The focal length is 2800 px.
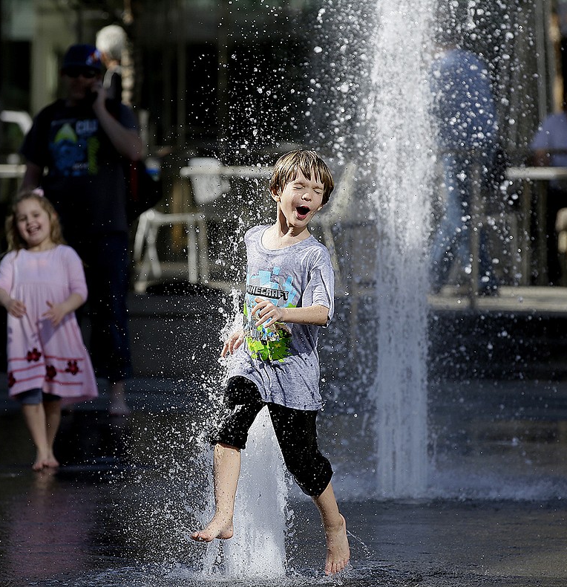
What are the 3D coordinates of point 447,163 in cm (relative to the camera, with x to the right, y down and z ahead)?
(114, -91, 1953)

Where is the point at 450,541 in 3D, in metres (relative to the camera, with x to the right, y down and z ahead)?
(0.59, 0.87, 9.82)

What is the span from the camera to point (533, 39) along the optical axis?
1105 inches

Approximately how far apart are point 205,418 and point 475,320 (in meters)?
8.33

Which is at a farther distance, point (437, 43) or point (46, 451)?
point (437, 43)

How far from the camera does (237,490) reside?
9.22 m

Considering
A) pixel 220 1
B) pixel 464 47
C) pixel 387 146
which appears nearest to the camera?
pixel 387 146

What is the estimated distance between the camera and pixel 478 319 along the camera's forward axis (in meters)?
21.4

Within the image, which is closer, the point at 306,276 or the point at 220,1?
the point at 306,276

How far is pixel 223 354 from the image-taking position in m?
8.66

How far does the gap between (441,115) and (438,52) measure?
6.63ft

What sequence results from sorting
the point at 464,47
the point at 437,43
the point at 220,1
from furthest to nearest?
the point at 220,1
the point at 464,47
the point at 437,43

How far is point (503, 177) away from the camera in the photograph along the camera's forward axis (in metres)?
21.8

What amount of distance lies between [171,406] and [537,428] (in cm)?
207

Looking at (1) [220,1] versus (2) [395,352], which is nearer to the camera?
(2) [395,352]

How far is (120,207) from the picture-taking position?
1535 centimetres

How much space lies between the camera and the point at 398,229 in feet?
43.8

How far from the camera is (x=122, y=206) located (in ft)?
50.4

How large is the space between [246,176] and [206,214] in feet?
16.8

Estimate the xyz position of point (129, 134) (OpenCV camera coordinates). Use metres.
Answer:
(-0.82, -0.85, 14.99)

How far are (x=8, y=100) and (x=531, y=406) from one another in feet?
39.5

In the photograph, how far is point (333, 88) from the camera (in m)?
21.6

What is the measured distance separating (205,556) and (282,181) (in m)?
1.49
